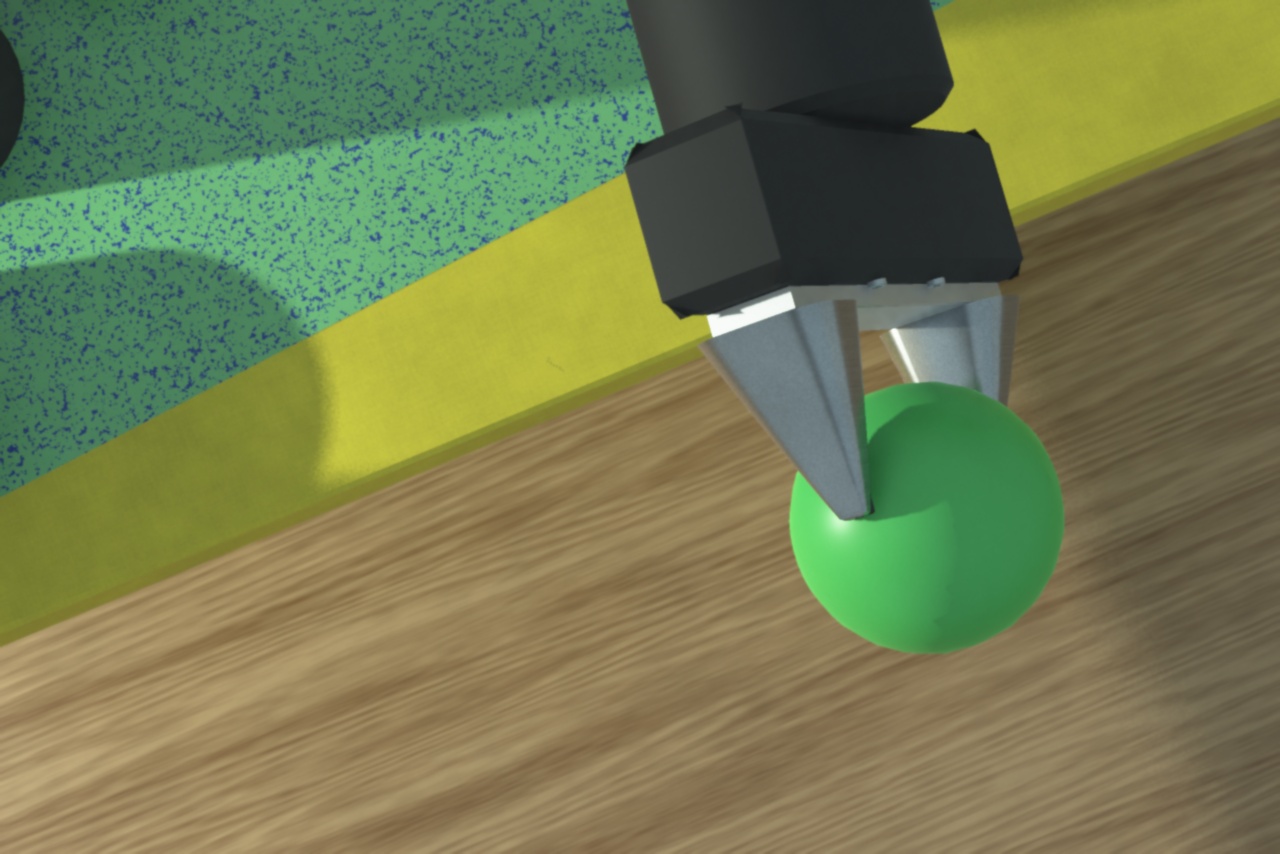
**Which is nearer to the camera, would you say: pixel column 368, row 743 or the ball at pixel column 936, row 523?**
The ball at pixel column 936, row 523.

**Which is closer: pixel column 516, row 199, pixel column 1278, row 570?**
Pixel column 516, row 199.

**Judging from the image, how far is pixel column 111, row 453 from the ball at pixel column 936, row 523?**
15.8 in.

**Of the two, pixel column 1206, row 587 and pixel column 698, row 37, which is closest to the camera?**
Pixel column 698, row 37.

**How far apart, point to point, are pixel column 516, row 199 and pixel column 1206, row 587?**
30.4 in.

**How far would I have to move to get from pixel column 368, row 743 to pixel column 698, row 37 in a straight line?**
38.7 in.

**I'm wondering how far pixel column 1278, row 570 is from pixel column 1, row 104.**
36.7 in.

